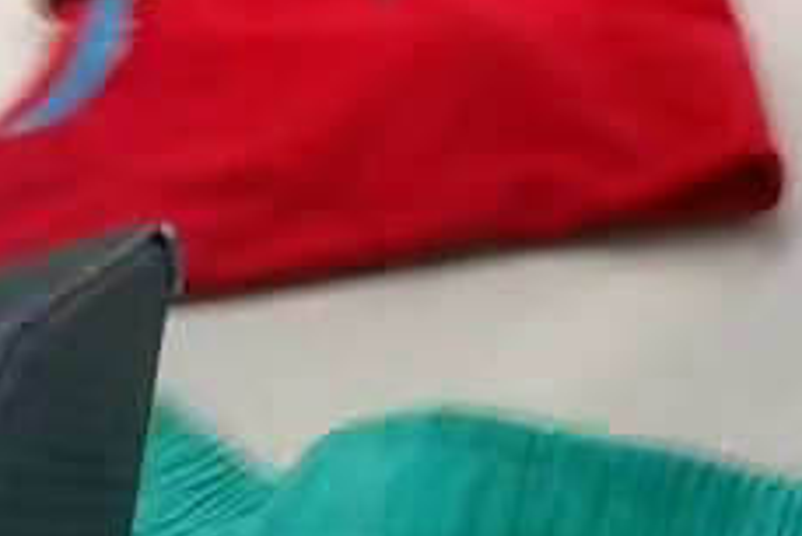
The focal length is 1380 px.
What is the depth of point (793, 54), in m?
0.42
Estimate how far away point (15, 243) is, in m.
0.34
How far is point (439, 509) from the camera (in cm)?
23.5
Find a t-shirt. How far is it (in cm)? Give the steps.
Location: (313, 85)
Endpoints: (13, 105), (751, 68)
Size in pixels = √((751 − 13)² + (105 − 68)²) = 739 px
True size ≈ 21.9 cm
Depth = focal length × true size ÷ size in pixels = 1380 × 21.9 ÷ 739 = 40.9 cm
